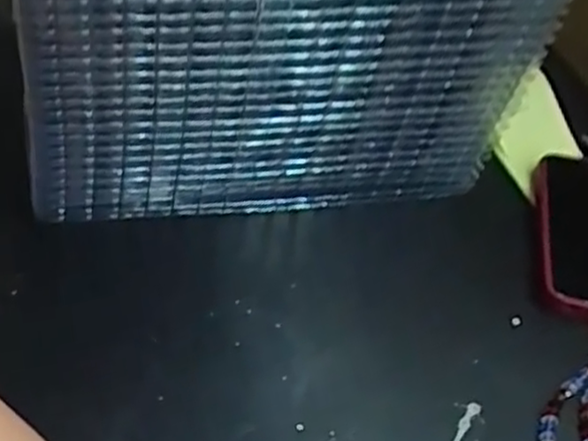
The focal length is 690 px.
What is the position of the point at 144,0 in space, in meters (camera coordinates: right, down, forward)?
(-0.088, -0.124, 0.414)

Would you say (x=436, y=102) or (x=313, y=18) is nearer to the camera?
(x=313, y=18)

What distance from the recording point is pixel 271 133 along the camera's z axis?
503 millimetres

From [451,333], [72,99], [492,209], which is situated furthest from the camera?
[492,209]

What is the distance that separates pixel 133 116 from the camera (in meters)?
0.46

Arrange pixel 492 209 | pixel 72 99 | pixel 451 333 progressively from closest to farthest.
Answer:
1. pixel 72 99
2. pixel 451 333
3. pixel 492 209

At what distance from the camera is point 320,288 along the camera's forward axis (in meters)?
0.50

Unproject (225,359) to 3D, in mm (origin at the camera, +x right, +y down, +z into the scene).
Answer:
(-43, 87, 431)

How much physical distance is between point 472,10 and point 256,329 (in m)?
0.24

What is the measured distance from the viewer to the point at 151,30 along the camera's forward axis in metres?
0.42

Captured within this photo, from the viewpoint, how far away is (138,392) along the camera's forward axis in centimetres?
39.7

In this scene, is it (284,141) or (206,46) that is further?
(284,141)

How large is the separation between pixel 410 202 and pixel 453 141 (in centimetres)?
5.4

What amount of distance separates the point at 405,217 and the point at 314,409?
0.20 metres

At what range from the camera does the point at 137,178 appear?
0.49 meters

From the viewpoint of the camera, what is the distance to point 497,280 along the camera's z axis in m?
0.53

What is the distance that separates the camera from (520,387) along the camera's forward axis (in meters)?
0.46

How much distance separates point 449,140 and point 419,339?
0.16m

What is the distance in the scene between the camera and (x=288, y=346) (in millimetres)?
450

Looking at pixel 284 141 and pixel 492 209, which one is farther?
pixel 492 209

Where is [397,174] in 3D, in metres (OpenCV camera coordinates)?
(0.072, -0.031, 0.570)

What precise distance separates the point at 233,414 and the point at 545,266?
0.26 meters

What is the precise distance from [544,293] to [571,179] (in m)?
0.13
